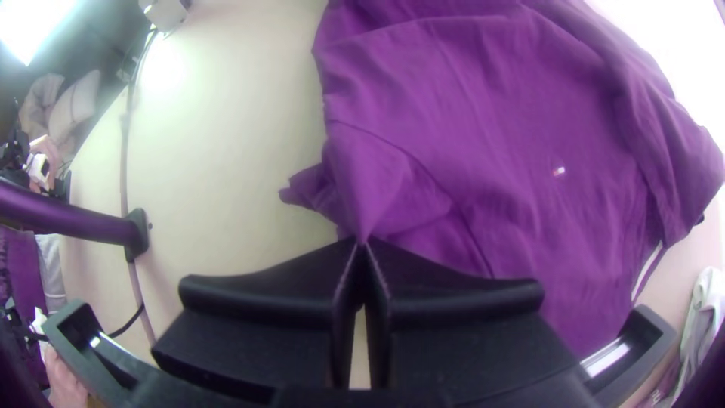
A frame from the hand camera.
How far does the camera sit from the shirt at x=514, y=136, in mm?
146 mm
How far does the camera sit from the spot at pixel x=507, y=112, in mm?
150 mm
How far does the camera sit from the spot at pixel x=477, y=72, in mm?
156 mm
